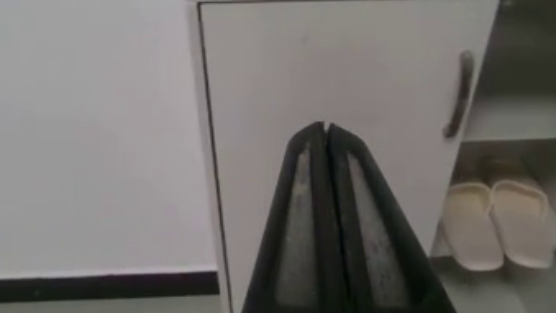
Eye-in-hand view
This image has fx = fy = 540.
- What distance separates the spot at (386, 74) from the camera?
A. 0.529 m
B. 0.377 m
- A
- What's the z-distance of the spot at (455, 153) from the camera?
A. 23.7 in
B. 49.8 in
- A
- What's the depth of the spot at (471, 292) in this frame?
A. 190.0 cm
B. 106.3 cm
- B
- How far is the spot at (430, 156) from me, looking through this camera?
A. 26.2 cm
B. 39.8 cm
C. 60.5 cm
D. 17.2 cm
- C
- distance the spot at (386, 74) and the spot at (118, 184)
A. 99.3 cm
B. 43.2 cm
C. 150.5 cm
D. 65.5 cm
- D
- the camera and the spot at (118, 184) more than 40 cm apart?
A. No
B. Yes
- B
